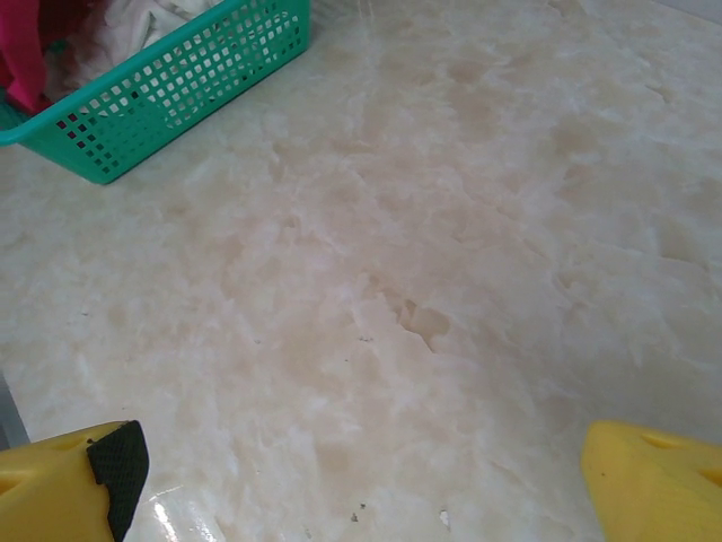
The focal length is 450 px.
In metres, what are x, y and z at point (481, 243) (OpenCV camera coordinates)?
(0.095, -0.026, 0.354)

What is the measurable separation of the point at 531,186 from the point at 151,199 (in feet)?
1.158

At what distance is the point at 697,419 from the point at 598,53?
0.350 m

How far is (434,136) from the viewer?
0.415 m

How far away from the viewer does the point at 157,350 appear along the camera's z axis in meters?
0.351

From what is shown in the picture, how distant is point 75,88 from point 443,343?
445 mm

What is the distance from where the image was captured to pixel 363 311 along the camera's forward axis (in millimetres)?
341

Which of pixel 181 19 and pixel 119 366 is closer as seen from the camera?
pixel 119 366

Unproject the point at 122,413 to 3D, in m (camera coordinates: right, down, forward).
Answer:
(-0.179, 0.104, 0.330)

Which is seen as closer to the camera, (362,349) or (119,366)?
(362,349)

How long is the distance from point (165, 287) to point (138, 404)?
99mm

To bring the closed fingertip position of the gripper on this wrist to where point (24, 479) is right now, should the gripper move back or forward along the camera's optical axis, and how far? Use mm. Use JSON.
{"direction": "back", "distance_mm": 24}

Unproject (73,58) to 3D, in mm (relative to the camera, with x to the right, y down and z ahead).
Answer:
(-295, -223, 450)

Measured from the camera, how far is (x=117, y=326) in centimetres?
36.7

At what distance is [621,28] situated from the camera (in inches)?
17.58

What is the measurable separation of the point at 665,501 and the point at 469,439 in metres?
0.229

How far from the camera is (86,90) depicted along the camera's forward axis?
1.155ft

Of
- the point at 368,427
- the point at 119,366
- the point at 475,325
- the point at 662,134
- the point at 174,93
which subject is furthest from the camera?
the point at 174,93

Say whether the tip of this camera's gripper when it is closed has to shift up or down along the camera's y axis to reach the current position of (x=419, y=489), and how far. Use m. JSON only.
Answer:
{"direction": "down", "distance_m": 0.099}

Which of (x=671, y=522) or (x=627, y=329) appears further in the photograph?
(x=627, y=329)

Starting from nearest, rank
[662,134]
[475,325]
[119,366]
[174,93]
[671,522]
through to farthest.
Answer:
1. [671,522]
2. [475,325]
3. [119,366]
4. [662,134]
5. [174,93]

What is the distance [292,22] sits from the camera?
0.457 m

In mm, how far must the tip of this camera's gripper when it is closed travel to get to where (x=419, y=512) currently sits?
212

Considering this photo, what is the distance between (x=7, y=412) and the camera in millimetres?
344

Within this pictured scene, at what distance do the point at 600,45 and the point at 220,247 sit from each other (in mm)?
421

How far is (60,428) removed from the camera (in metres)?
0.332

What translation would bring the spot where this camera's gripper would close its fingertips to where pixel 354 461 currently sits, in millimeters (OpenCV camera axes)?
(-5, 86, 197)
